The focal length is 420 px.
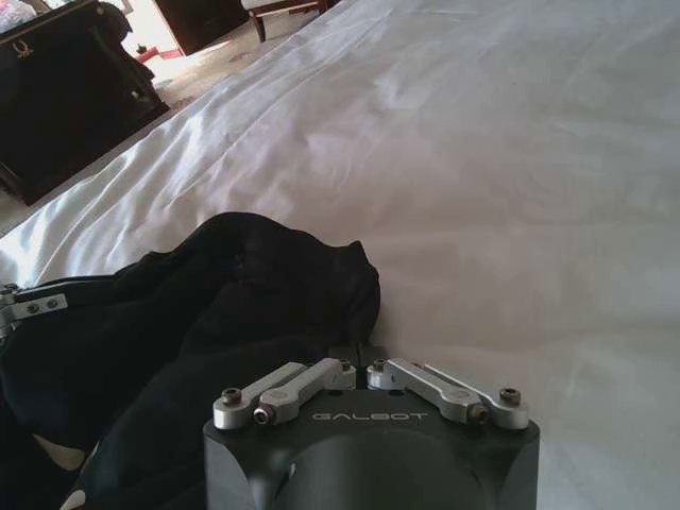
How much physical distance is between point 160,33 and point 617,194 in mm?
5016

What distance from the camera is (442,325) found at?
22.7cm

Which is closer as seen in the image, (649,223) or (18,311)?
(649,223)

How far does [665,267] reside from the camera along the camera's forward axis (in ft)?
0.669

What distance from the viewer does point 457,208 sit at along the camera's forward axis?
297 mm

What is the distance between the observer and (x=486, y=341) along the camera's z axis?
0.208 metres

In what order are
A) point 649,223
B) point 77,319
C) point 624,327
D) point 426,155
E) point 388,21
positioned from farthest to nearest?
point 388,21, point 426,155, point 77,319, point 649,223, point 624,327

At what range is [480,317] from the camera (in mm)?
222

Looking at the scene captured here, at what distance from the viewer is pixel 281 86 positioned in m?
0.576

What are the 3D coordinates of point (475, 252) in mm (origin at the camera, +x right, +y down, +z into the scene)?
(89, -4, 261)

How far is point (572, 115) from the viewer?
319 mm

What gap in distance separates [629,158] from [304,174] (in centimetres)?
26.0

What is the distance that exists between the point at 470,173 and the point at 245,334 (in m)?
0.203

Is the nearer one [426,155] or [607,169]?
[607,169]

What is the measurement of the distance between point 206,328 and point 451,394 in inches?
6.67

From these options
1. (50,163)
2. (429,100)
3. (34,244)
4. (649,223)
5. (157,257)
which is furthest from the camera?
(50,163)

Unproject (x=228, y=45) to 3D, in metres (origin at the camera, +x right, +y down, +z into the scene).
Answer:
(-1.019, -2.059, 3.990)

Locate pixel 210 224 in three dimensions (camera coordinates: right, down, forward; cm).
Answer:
(-9.4, -2.6, 31.6)

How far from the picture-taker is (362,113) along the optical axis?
442mm

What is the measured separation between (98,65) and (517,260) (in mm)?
3408

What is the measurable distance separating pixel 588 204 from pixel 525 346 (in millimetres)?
118

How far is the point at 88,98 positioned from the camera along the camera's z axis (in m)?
2.831

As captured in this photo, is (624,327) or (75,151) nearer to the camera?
(624,327)
